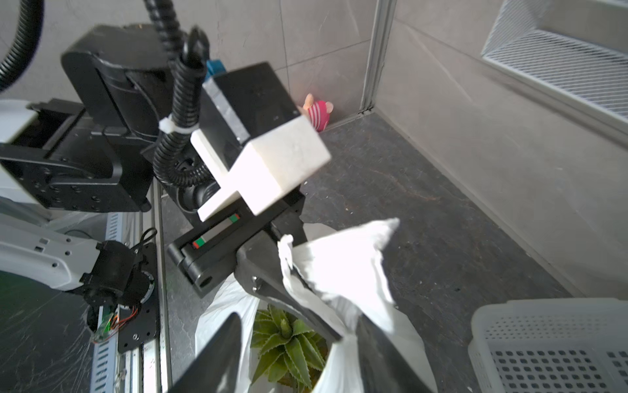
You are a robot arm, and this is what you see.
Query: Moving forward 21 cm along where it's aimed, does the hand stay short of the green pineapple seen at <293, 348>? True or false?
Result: False
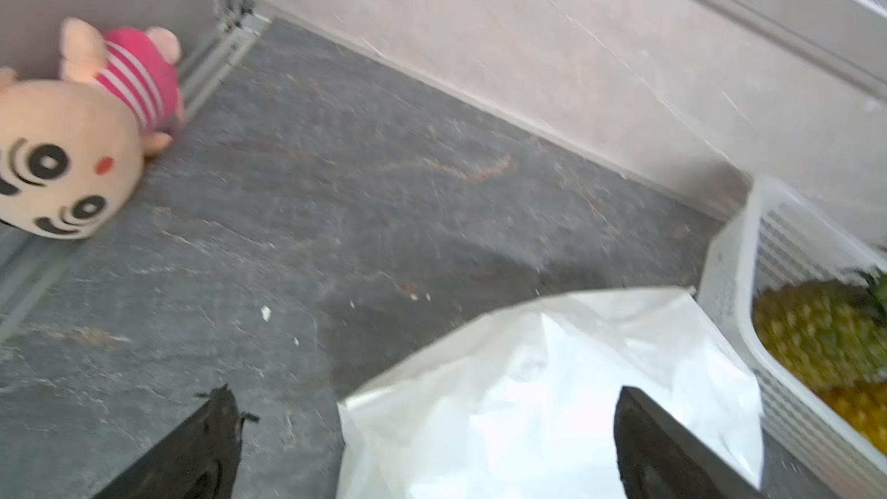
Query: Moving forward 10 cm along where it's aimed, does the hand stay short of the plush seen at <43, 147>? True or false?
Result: True
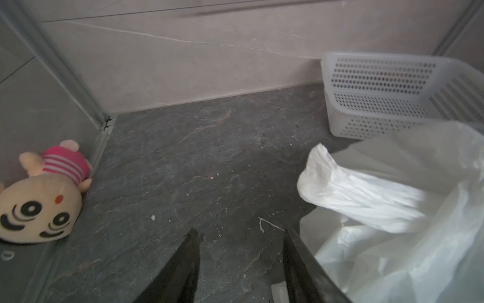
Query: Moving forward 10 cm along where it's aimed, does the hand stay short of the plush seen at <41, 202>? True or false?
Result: True
